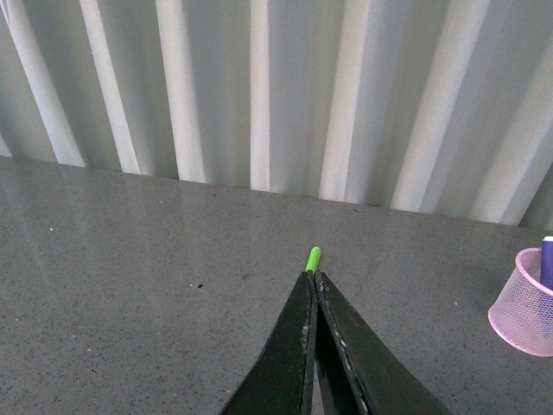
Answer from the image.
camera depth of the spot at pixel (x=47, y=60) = 63.3 centimetres
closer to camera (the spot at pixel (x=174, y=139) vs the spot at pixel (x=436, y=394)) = the spot at pixel (x=436, y=394)
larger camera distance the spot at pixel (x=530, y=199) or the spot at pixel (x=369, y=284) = the spot at pixel (x=530, y=199)
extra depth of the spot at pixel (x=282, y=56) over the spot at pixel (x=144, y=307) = 11.8 centimetres
